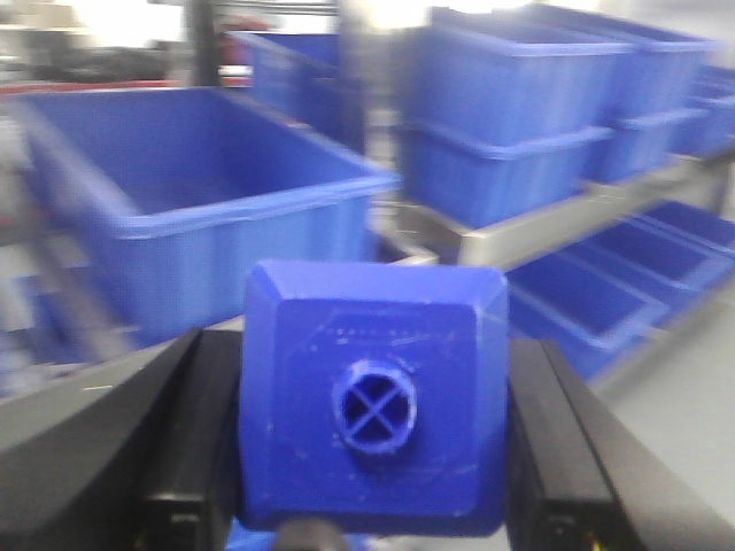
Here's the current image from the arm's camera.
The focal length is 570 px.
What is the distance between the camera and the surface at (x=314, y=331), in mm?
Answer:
About 93 mm
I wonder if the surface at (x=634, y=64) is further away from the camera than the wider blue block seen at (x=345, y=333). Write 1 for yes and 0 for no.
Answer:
1
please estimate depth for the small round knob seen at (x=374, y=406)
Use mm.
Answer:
About 92 mm
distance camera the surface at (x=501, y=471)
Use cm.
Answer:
About 9.5 cm
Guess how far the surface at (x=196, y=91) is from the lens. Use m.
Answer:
About 1.046 m
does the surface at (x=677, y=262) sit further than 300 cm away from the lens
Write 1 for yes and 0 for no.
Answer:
0
